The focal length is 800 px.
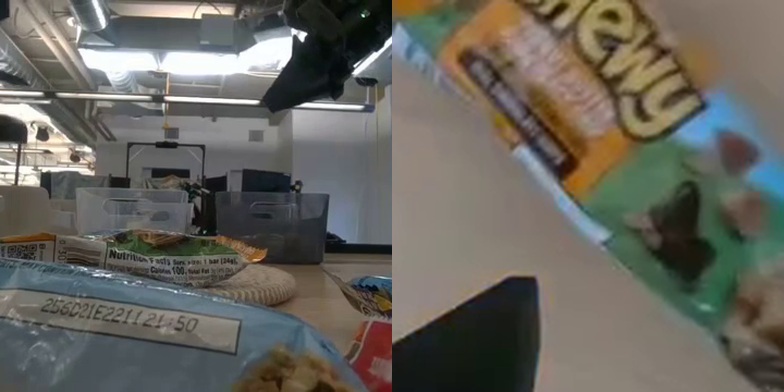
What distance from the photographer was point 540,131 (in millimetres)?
121

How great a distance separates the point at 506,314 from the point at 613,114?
0.038 metres

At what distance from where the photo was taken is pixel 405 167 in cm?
14.0

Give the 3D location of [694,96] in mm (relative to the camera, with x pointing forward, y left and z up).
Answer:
(117, -16, 15)

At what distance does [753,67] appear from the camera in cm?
13.1

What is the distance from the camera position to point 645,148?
118 mm

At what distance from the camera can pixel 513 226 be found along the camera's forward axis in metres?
0.141

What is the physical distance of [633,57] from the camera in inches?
4.62

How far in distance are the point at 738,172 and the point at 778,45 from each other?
2.6 cm

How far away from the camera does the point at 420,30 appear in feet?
0.413

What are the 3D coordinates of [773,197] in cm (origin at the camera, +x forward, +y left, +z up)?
(11.9, -2.8, 0.0)

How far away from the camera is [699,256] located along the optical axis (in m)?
0.119

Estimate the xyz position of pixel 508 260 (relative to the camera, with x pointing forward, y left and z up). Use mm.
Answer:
(142, 14, -11)

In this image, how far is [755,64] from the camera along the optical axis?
0.131 meters

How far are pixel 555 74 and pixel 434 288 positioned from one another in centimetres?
4.8

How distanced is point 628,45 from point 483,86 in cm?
2.3

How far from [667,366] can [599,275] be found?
0.068ft
